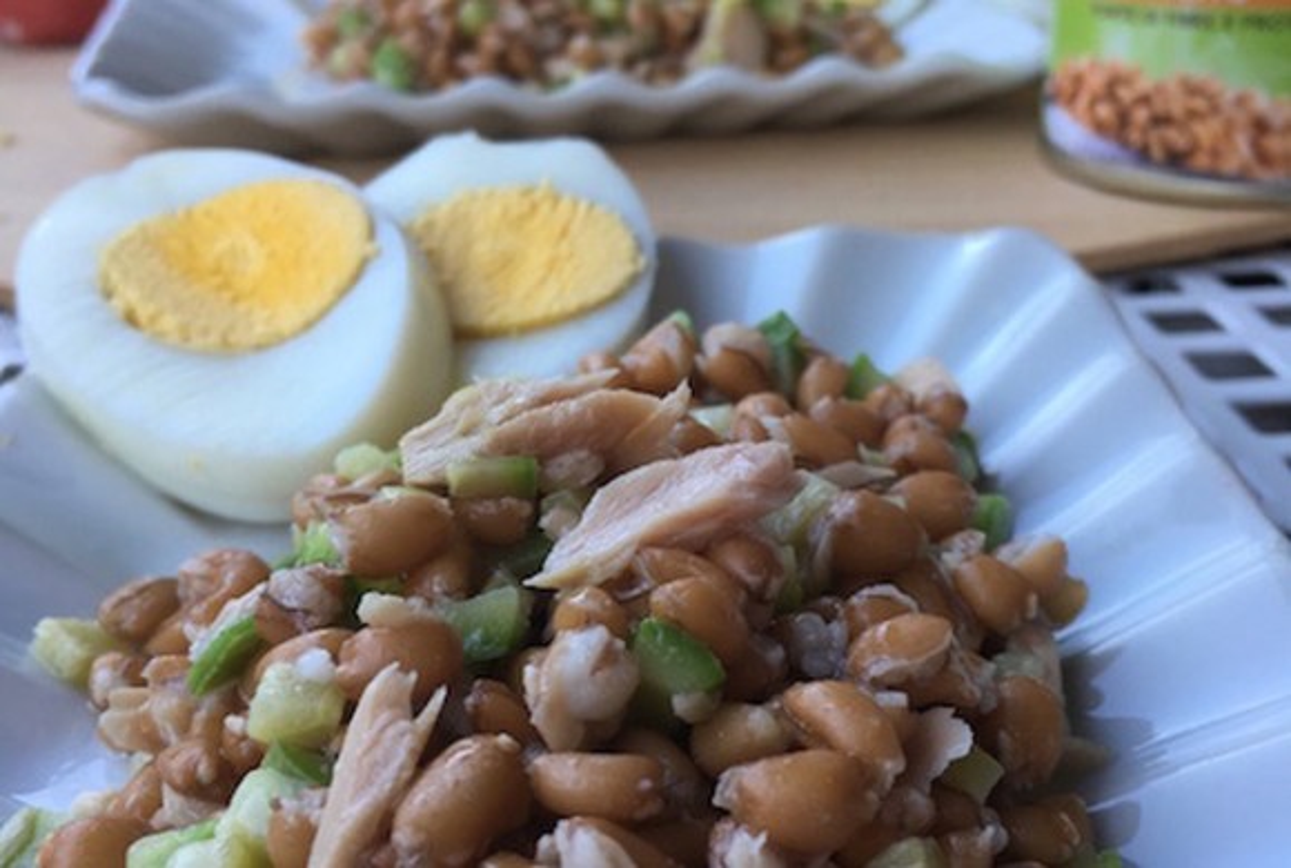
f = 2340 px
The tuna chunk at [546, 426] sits 21 cm from the camera.
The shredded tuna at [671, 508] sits 20 cm from the camera.
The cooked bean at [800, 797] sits 18 cm from the camera.
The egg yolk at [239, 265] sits 28 cm from the camera.
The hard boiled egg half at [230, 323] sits 27 cm from the camera.
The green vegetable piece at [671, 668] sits 19 cm from the camera.
